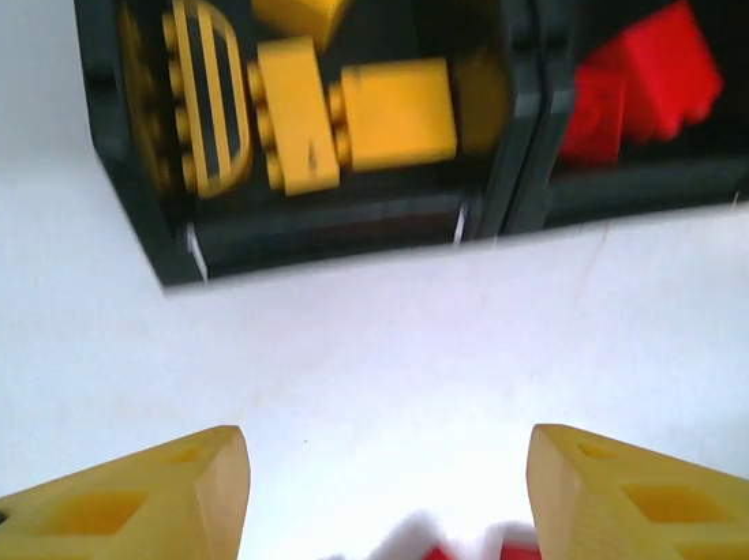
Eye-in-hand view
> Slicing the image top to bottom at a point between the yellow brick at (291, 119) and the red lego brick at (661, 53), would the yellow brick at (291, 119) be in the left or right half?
Left
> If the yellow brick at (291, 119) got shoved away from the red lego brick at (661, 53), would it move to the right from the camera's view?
No
